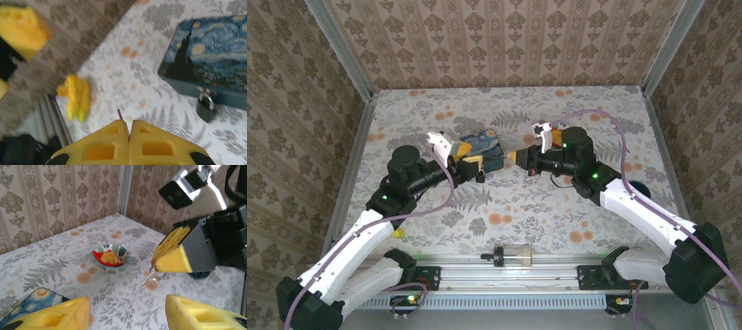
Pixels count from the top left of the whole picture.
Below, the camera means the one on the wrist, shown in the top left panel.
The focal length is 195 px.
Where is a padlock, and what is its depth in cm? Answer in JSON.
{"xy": [206, 108], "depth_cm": 30.2}
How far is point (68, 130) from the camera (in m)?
0.535
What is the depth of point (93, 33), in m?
0.750
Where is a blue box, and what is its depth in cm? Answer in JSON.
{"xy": [224, 52], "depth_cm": 28.5}
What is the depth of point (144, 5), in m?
0.650
